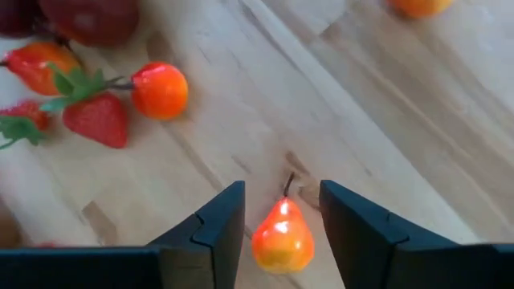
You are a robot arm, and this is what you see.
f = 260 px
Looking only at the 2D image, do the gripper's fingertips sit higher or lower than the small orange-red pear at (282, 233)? Higher
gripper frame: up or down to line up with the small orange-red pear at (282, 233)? down
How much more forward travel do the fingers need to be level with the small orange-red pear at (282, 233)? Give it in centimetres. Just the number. 0.7
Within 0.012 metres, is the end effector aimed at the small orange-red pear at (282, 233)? No
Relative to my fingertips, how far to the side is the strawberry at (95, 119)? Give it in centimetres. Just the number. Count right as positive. -10.1
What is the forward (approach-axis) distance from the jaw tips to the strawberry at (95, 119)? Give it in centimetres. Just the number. 4.1
